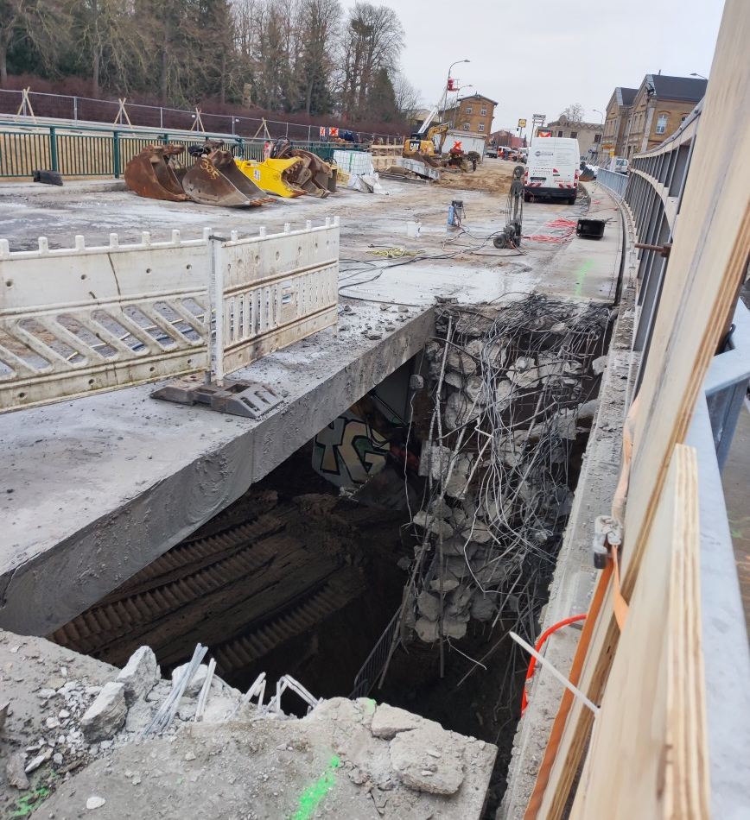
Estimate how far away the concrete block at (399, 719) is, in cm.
333.4
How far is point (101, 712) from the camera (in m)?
3.05
